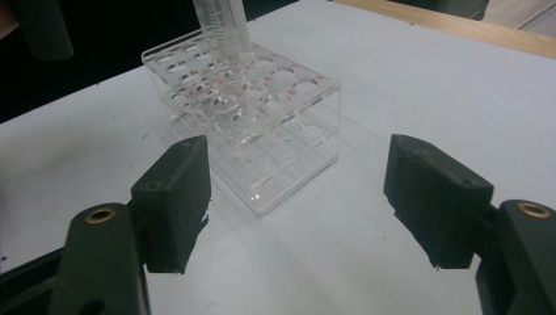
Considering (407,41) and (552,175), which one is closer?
(552,175)

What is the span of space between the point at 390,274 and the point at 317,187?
0.250 ft

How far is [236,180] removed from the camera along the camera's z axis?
22.7 cm

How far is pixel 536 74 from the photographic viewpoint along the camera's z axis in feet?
0.908

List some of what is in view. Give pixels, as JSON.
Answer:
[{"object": "clear rack", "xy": [256, 112]}]

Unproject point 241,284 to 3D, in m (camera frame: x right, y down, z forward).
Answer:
(-0.022, 0.076, 0.171)

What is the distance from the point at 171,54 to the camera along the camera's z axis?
23.9cm

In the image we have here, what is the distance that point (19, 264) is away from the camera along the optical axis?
197 millimetres

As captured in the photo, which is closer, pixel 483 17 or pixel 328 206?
pixel 328 206

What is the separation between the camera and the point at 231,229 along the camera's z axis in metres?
0.198

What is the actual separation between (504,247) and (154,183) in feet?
0.267

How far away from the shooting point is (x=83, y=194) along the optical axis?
0.772 feet

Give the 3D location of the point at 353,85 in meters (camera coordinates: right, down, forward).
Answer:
(0.079, -0.075, 0.299)

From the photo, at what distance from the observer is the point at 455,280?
0.159 metres

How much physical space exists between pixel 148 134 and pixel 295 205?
0.169 m

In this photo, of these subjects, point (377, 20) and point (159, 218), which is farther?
point (377, 20)

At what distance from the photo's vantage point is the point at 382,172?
0.217 metres

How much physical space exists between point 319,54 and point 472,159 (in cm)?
21.3
